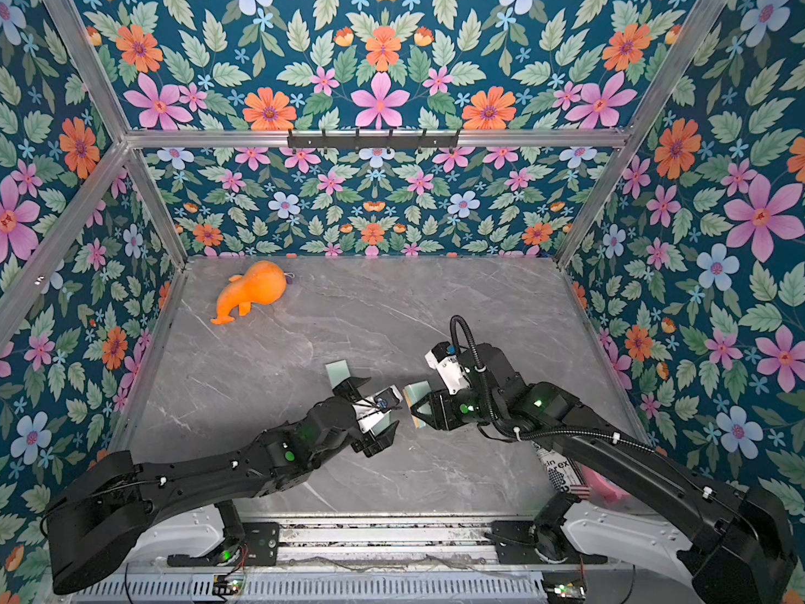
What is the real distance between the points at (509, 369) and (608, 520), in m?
0.261
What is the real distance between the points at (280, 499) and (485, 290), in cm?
76.2
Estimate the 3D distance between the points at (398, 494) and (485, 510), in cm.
17.6
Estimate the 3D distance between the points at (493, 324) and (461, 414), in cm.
47.7
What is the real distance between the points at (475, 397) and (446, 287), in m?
0.541
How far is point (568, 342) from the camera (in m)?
1.041
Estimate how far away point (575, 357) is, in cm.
101.9
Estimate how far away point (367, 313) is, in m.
1.107
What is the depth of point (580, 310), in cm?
117.1
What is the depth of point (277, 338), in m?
1.048
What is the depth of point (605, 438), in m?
0.491
